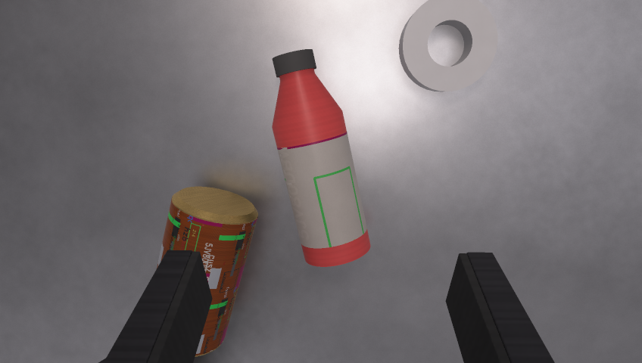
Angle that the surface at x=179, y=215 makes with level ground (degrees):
31°
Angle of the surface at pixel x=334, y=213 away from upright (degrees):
77°
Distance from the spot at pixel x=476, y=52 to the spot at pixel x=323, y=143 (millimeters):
130 mm
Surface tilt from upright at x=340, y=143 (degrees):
38°
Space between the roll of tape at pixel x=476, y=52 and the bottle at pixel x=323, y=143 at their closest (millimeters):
57 mm
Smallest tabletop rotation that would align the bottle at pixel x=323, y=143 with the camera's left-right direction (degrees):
77°
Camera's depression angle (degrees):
77°
